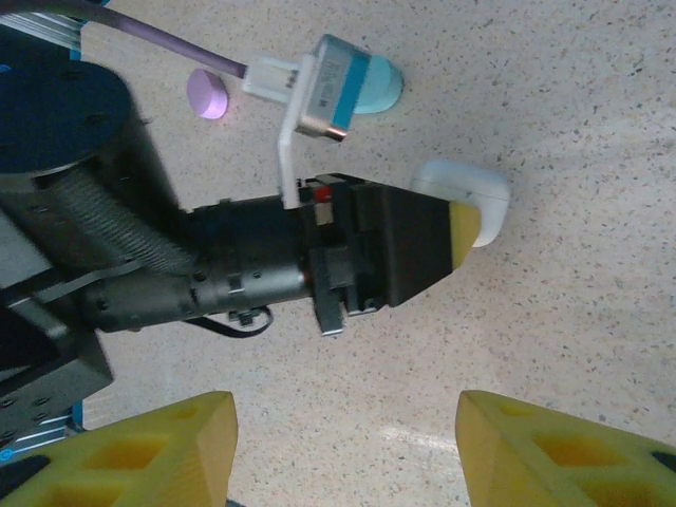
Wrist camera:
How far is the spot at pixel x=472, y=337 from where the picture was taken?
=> 29.2 cm
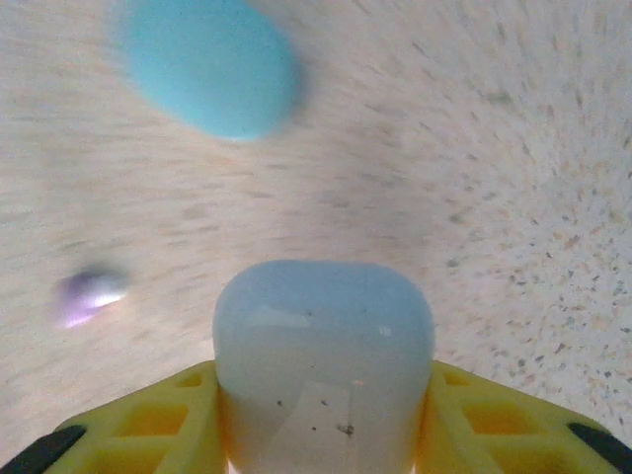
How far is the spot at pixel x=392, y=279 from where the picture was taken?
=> 7.4 cm
